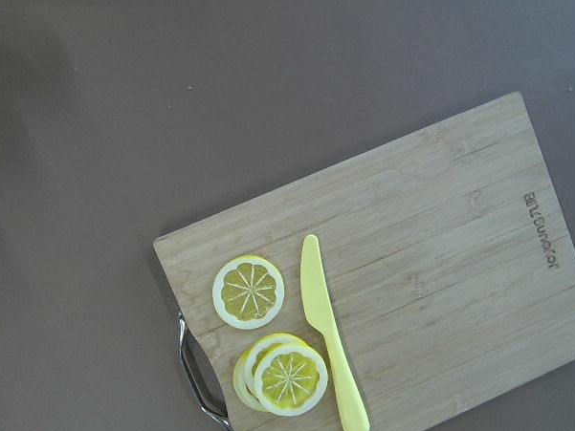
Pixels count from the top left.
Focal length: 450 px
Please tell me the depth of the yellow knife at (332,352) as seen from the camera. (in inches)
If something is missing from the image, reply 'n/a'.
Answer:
14.1 inches
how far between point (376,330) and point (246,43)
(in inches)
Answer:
10.2 inches
